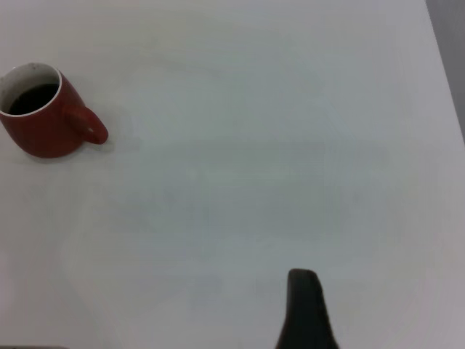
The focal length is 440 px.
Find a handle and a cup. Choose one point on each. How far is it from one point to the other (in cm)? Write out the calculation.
Handle: pixel (84, 121), depth ≈ 52.4 cm
Cup: pixel (52, 130), depth ≈ 52.4 cm
Offset across the image ≈ 3.9 cm
Depth offset = 52.4 - 52.4 = 0.0 cm
Straight-line distance = √(offset across the image² + depth offset²) = √(3.9² + 0.0²) = 3.9 cm
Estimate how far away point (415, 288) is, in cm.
47.8
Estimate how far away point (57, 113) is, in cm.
51.0
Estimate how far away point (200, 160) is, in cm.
56.2
